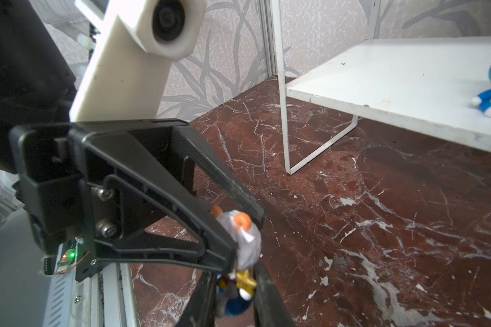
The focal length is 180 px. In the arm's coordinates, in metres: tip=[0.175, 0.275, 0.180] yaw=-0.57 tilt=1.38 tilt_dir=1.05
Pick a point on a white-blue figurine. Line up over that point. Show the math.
White-blue figurine: pixel (242, 238)
Going straight down, the gripper lands at: (230, 269)
Gap right in the picture ~ 0.012 m
Gap up in the picture ~ 0.002 m
Picture right, in the arm's axes = (cos(yaw), sin(yaw)) = (cos(-0.57), sin(-0.57)) = (0.842, -0.540)
Picture up, in the arm's axes = (-sin(yaw), cos(yaw)) = (0.540, 0.842)
Move = gap right * picture right + gap up * picture up = 0.012 * (0.842, -0.540) + 0.002 * (0.540, 0.842) = (0.011, -0.005) m
New position = tip + move = (0.175, 0.275) + (0.011, -0.005) = (0.186, 0.270) m
Distance to move = sqrt(0.011**2 + (-0.005)**2) = 0.012 m
Lined up already (within 0.02 m)? 0.012 < 0.02, so yes
